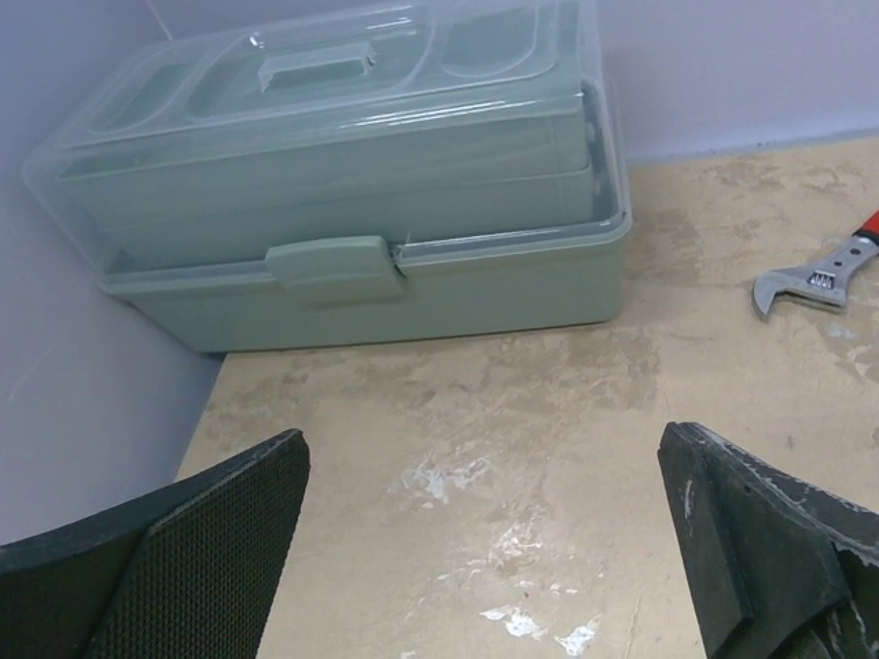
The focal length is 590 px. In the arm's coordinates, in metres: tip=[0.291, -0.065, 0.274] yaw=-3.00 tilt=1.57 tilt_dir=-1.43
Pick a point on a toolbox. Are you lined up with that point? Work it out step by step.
Toolbox: at (328, 179)
Where the gripper would land if lowered straight down: below the picture
Error right in the picture ≈ -0.137 m
Error up in the picture ≈ 0.258 m
Picture right, in the arm's axes = (cos(yaw), sin(yaw)) = (cos(-3.00), sin(-3.00)) = (-0.990, -0.141)
Picture up, in the arm's axes = (-sin(yaw), cos(yaw)) = (0.141, -0.990)
Move = error right · picture right + error up · picture up = -0.137 · (-0.990, -0.141) + 0.258 · (0.141, -0.990) = (0.172, -0.236) m
Goal = tip + move = (0.291, -0.065) + (0.172, -0.236) = (0.463, -0.301) m
Distance to move = √(0.172² + (-0.236)²) = 0.292 m
Lined up (within 0.02 m)? 0.292 ≥ 0.02, so no
